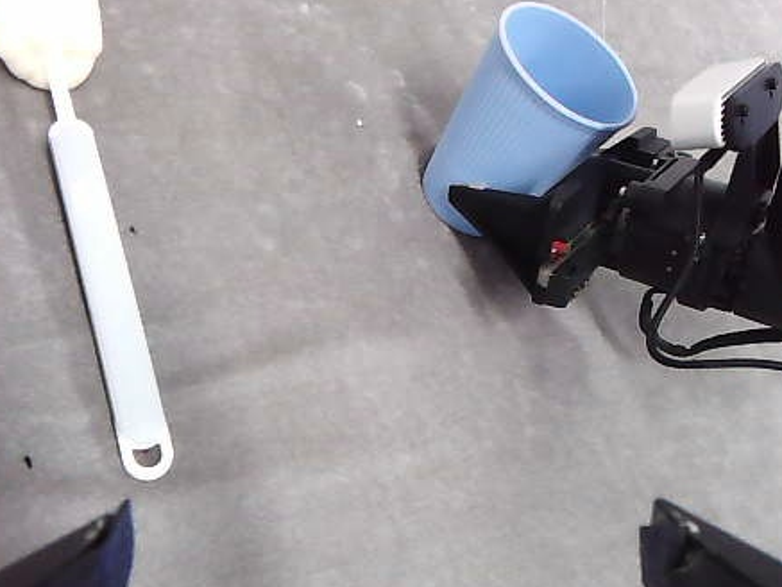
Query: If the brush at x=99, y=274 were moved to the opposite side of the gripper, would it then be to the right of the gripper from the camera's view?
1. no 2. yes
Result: 2
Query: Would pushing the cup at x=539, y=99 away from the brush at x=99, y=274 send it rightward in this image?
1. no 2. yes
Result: 2
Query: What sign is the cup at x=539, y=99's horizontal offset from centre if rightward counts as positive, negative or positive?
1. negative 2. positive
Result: 2
